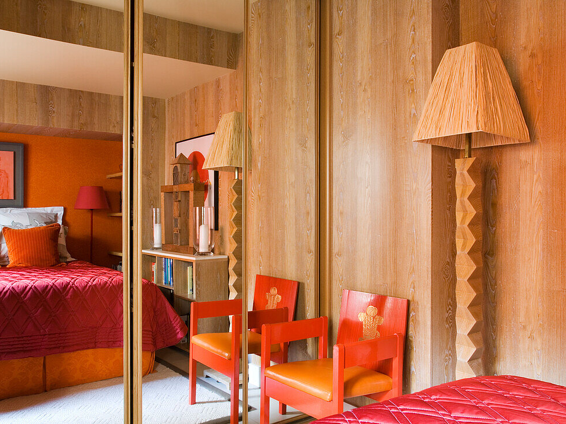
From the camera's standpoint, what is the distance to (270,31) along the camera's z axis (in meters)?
2.73

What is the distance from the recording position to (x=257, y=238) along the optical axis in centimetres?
266

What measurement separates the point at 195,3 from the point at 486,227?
5.97ft

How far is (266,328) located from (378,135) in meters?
1.21

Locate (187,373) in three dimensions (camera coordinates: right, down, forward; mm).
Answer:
(-457, 770, 2260)

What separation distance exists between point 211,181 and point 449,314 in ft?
4.58

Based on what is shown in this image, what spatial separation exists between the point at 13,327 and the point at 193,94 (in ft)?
4.24

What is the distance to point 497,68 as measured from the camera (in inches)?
83.2

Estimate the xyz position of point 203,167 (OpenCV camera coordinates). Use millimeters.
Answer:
(-400, -222, 2381)

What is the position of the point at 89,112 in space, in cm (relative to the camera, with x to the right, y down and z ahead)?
(-84, -43, 205)

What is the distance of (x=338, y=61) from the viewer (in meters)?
2.89

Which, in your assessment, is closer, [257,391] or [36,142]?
[36,142]

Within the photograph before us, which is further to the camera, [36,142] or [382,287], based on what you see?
[382,287]

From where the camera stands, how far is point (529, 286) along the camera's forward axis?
7.19 feet

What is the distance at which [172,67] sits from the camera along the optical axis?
2260mm

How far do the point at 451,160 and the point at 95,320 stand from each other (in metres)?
1.90

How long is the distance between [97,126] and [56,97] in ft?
0.64

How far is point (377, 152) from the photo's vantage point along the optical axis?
2640 millimetres

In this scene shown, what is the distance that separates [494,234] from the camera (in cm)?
234

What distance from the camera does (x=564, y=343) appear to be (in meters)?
2.06
